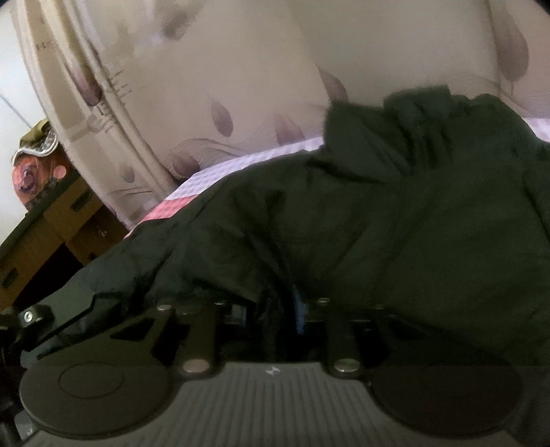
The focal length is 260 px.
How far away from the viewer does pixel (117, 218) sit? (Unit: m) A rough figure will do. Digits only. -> 0.82
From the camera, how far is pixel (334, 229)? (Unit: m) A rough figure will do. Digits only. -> 0.17
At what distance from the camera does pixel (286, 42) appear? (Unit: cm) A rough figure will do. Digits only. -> 29
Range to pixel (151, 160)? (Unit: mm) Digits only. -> 550
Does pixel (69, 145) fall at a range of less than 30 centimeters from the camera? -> no
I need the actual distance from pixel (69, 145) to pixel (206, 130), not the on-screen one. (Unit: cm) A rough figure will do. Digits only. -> 58
